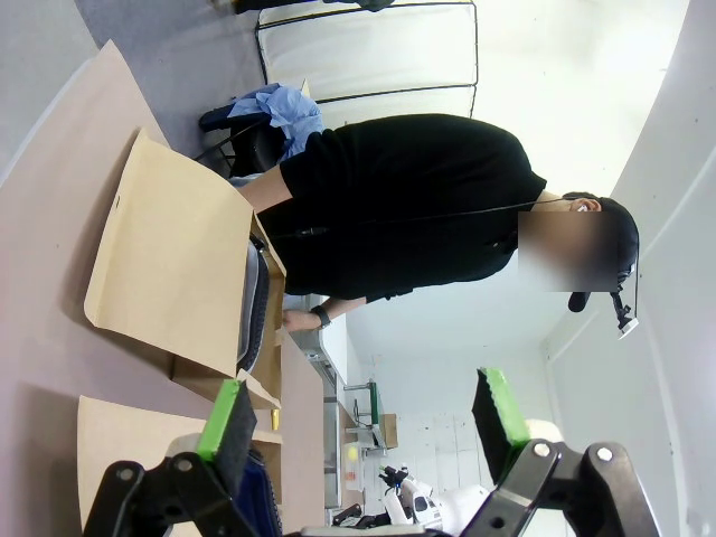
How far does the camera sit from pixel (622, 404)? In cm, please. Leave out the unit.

263

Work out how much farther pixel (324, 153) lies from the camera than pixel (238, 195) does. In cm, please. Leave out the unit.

26

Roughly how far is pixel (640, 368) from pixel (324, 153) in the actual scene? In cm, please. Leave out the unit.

296

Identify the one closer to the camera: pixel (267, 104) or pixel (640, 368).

pixel (267, 104)

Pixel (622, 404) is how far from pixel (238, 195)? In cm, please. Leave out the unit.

330

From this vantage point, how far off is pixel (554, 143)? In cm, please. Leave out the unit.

285

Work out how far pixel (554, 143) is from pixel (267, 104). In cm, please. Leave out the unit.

223

